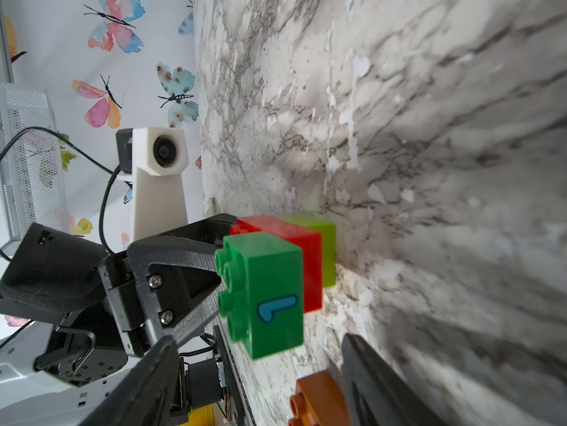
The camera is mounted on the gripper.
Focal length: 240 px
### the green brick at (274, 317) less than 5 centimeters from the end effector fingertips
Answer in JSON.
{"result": true}

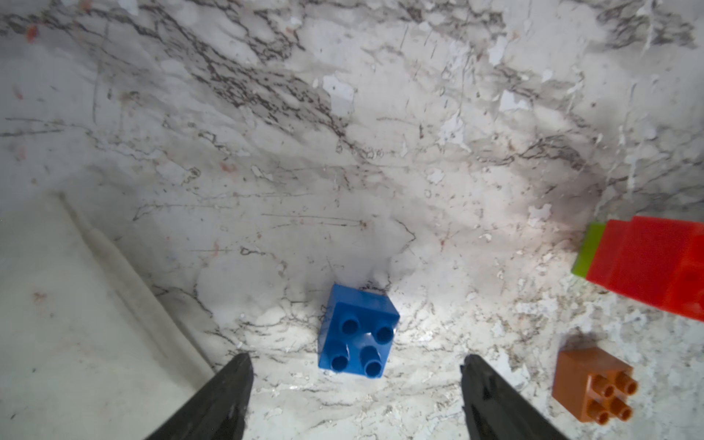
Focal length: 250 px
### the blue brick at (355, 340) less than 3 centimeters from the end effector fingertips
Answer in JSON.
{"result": true}

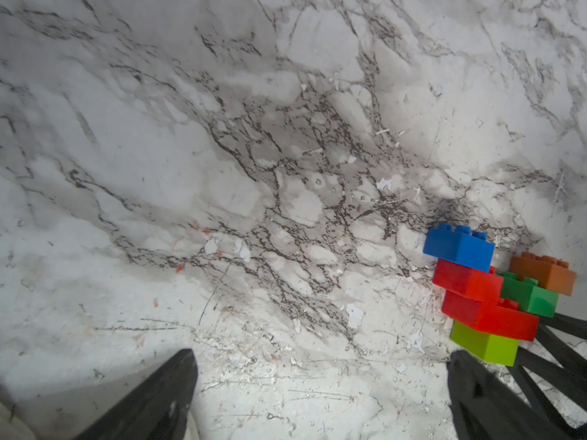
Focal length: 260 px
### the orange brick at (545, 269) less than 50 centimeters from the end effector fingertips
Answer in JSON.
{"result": true}

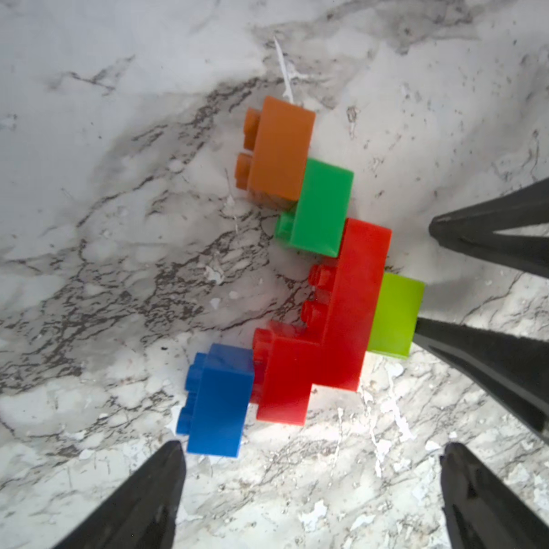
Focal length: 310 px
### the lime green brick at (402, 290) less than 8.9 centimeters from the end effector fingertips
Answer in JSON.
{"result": true}

